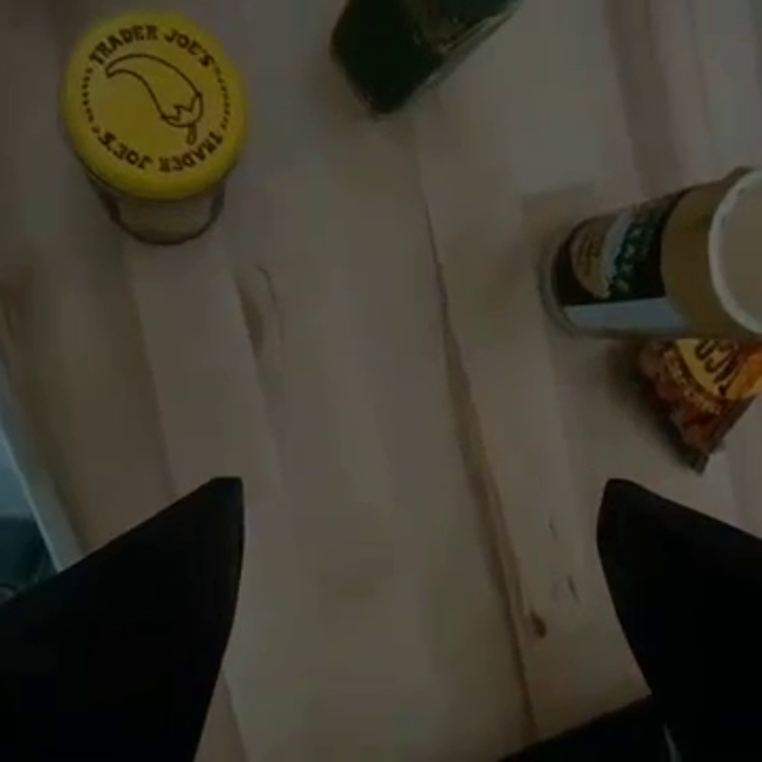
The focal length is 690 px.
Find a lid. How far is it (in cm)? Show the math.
Pixel: (155, 104)
Opposite edges: (64, 106), (244, 106)
Apparent size = 244 - 64 = 180 px
True size ≈ 4.5 cm
Distance = focal length · true size / apparent size = 690 · 4.5 / 180 = 17.2 cm
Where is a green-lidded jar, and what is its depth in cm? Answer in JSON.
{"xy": [398, 39], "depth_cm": 24.6}
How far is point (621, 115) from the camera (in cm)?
33.7
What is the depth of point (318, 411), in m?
0.307
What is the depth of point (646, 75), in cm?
33.9
